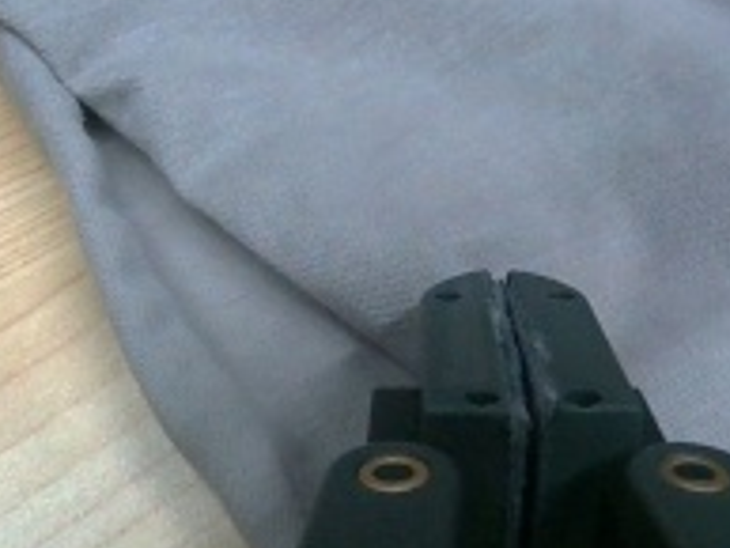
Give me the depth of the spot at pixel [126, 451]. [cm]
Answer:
11.5 cm
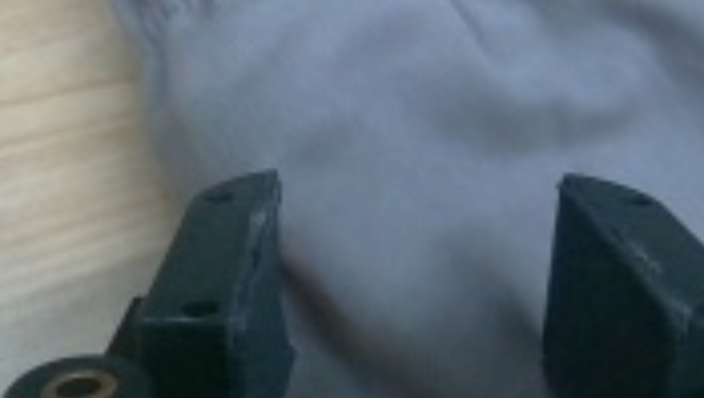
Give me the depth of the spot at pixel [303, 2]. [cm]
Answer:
13.1 cm
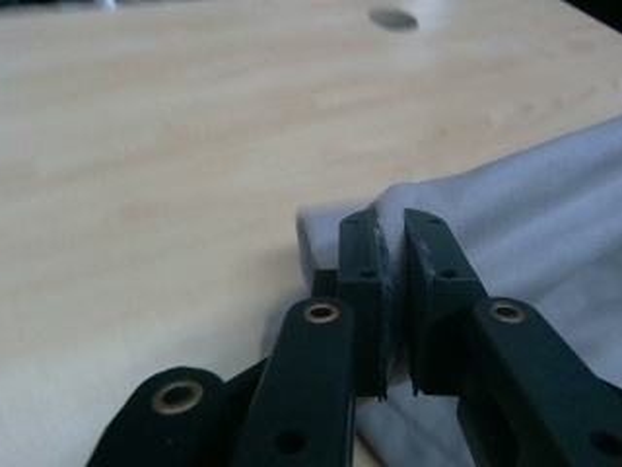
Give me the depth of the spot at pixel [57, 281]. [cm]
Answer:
20.5 cm
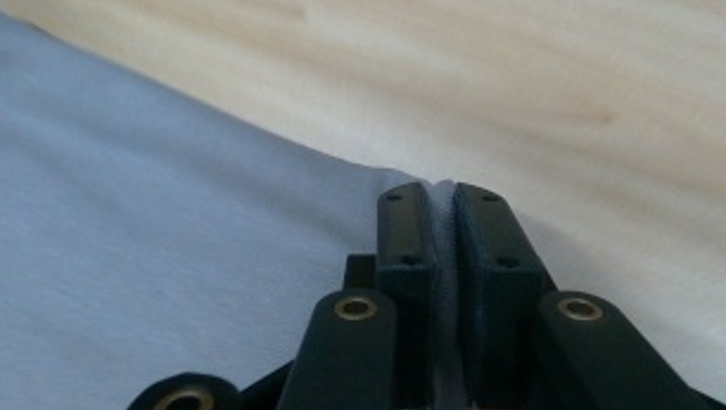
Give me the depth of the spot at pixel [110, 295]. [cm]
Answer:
11.9 cm
